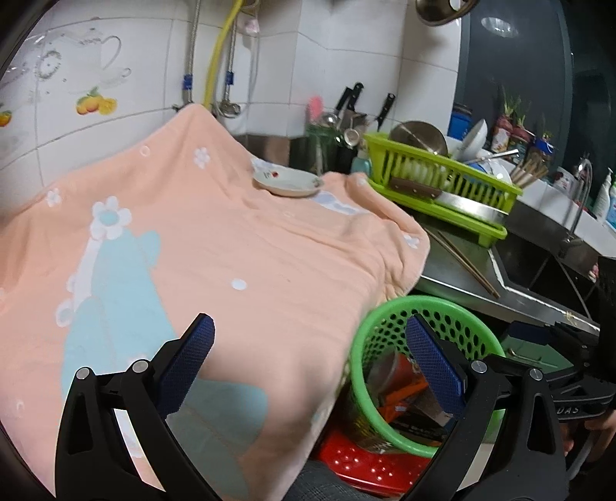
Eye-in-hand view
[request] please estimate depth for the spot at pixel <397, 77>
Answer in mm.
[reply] The camera is 621mm from the spot at pixel <397, 77>.
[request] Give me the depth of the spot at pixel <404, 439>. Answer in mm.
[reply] About 177mm.
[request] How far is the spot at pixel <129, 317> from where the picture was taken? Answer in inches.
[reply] Approximately 8.8in.
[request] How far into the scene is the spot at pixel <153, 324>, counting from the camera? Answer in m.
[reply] It's 0.226m away.
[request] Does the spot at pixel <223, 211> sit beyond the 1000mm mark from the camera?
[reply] No.
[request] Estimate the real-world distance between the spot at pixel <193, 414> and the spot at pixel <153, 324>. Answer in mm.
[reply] 122mm
